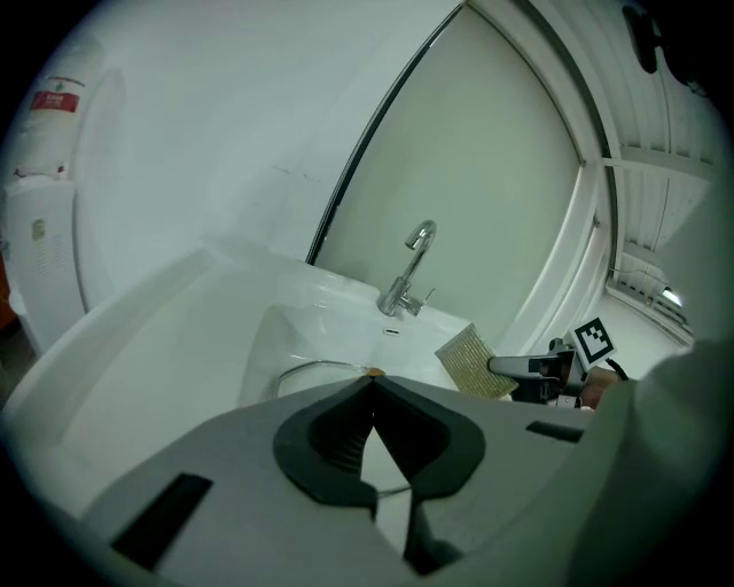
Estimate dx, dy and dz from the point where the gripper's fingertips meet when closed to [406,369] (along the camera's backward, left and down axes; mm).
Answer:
(-393, -108, 185)

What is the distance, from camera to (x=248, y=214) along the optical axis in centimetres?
34.1

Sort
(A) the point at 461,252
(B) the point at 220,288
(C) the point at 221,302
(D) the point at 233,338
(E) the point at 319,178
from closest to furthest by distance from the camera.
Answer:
(D) the point at 233,338 → (C) the point at 221,302 → (B) the point at 220,288 → (E) the point at 319,178 → (A) the point at 461,252

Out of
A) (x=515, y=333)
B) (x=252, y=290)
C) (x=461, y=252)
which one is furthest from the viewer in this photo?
(x=515, y=333)

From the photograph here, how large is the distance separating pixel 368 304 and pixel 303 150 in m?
0.424

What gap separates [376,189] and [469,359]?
0.548m

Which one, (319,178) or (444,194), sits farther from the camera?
(444,194)

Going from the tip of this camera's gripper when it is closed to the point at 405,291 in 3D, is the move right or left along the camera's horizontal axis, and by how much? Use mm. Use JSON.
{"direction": "right", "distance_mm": 92}

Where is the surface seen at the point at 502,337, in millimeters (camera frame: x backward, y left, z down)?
(-1203, -1109, 371)

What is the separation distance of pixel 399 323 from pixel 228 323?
40.5cm

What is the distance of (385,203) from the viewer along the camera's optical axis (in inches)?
21.69

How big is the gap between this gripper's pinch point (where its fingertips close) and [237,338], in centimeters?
21.1

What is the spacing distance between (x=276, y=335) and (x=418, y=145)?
0.726 metres

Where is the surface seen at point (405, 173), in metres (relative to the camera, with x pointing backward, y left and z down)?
(-0.524, -0.126, -0.414)

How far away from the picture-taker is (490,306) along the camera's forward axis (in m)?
0.945

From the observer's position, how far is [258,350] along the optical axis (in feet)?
0.719

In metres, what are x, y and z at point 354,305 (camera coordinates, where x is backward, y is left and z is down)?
(-0.448, 0.036, 0.033)

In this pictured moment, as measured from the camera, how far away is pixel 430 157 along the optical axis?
0.519 metres

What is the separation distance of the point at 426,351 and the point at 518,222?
0.914 m

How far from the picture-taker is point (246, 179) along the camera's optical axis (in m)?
0.308

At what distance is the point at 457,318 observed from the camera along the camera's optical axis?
70.7cm

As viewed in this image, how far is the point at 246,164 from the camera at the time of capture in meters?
0.294

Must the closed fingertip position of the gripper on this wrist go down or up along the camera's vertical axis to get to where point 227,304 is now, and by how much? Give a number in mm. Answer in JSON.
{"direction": "up", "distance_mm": 34}

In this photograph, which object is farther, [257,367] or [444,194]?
[444,194]

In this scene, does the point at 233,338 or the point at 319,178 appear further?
the point at 319,178

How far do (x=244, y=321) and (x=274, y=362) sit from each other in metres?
0.096

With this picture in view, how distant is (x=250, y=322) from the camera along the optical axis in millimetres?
241
